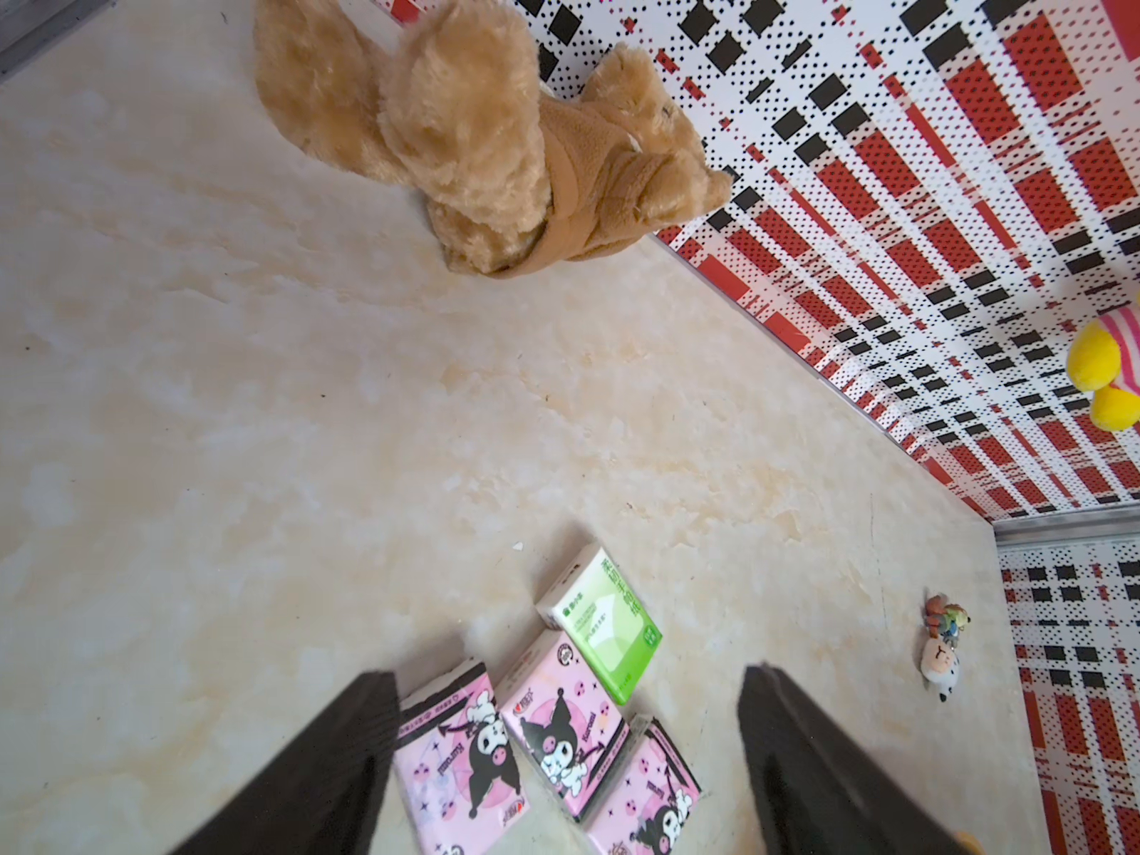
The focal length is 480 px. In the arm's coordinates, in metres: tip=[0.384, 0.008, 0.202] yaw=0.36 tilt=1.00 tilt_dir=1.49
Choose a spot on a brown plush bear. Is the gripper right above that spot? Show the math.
Brown plush bear: pixel (548, 179)
Going straight down, the gripper lands at: (357, 661)
Offset right in the picture ≈ 0.042 m
Offset up in the picture ≈ 0.231 m
Picture right, in the arm's axes = (cos(yaw), sin(yaw)) = (cos(0.36), sin(0.36)) = (0.936, 0.352)
Picture up, in the arm's axes = (-sin(yaw), cos(yaw)) = (-0.352, 0.936)
Move = offset right × picture right + offset up × picture up = 0.042 × (0.936, 0.352) + 0.231 × (-0.352, 0.936) = (-0.042, 0.231) m
Goal = tip + move = (0.384, 0.008) + (-0.042, 0.231) = (0.342, 0.239) m
Distance to move = √((-0.042)² + 0.231²) = 0.235 m
Lined up (within 0.02 m)? 0.235 ≥ 0.02, so no
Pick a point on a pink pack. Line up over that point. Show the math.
Pink pack: pixel (563, 717)
Going straight down, the gripper lands at: (357, 661)
Offset right in the picture ≈ 0.106 m
Offset up in the picture ≈ -0.027 m
Picture right, in the arm's axes = (cos(yaw), sin(yaw)) = (cos(0.36), sin(0.36)) = (0.936, 0.352)
Picture up, in the arm's axes = (-sin(yaw), cos(yaw)) = (-0.352, 0.936)
Move = offset right × picture right + offset up × picture up = 0.106 × (0.936, 0.352) + (-0.027) × (-0.352, 0.936) = (0.109, 0.012) m
Goal = tip + move = (0.384, 0.008) + (0.109, 0.012) = (0.493, 0.020) m
Distance to move = √(0.109² + 0.012²) = 0.110 m
Lined up already (within 0.02 m)? 0.110 ≥ 0.02, so no
